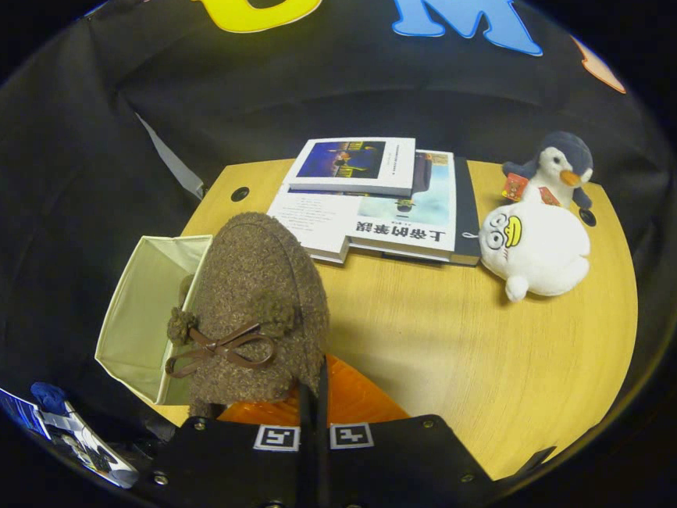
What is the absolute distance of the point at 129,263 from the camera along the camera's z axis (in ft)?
1.113

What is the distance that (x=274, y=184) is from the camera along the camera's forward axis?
0.648m

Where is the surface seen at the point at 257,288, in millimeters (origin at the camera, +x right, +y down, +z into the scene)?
(-41, 20, 123)

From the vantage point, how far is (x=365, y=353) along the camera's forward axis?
1.188 ft

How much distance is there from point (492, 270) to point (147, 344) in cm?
64.2

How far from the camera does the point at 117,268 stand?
74.0cm

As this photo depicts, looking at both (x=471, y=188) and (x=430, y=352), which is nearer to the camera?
(x=430, y=352)

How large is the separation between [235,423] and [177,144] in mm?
1065

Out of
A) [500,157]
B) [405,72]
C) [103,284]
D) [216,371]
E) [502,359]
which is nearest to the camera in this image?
[216,371]

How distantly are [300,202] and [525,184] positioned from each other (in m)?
0.418

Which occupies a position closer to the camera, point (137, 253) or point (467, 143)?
point (137, 253)

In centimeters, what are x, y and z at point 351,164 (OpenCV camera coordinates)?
(2.8, -19.3, 45.6)

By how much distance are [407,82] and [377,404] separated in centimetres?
63.5

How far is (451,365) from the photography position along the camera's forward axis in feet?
1.050

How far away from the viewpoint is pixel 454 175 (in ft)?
1.406

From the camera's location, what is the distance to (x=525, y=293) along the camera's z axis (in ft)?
0.983

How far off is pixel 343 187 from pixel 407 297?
24.0 cm

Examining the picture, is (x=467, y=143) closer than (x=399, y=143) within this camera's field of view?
No

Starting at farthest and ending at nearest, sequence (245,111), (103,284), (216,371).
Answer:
(103,284), (245,111), (216,371)

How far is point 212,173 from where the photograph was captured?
88.8cm

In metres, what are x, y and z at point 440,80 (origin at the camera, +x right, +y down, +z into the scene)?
(0.238, -0.434, 0.405)

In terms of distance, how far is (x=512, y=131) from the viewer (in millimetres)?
440

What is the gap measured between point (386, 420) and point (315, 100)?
0.694m
